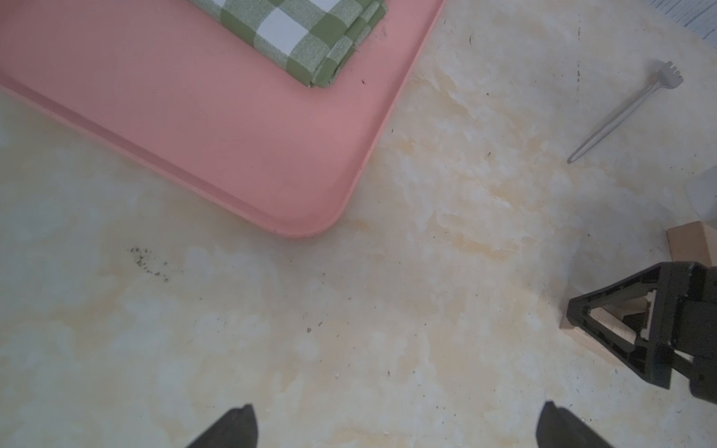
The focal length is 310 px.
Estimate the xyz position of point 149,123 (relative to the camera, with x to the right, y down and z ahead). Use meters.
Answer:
(-0.126, -0.057, 0.200)

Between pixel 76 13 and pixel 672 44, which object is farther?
pixel 672 44

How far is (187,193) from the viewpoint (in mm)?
197

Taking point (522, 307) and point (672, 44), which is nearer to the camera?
point (522, 307)

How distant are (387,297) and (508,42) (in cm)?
25.5

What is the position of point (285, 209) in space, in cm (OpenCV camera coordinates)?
(-4.6, -0.8, 20.5)

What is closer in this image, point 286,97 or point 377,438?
point 377,438

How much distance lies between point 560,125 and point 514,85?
56 millimetres

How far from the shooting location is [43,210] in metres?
0.18

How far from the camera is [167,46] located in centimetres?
21.2

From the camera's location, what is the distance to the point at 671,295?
0.15 m

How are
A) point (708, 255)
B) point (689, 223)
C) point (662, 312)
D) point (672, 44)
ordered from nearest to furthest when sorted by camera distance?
point (662, 312), point (708, 255), point (689, 223), point (672, 44)

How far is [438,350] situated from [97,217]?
219 mm

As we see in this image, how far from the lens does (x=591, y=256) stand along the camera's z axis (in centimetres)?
25.1

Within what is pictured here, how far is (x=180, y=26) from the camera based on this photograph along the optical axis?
21.7cm

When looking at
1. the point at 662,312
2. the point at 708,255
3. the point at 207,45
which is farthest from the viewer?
the point at 708,255

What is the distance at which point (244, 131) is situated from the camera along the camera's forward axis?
0.21 m

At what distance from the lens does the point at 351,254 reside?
0.685 ft

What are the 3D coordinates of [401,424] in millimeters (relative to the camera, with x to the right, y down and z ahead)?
(28, 120, 190)

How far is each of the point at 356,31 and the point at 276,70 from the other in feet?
0.21

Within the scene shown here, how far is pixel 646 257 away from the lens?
0.26 metres

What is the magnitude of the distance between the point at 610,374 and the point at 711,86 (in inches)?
14.86
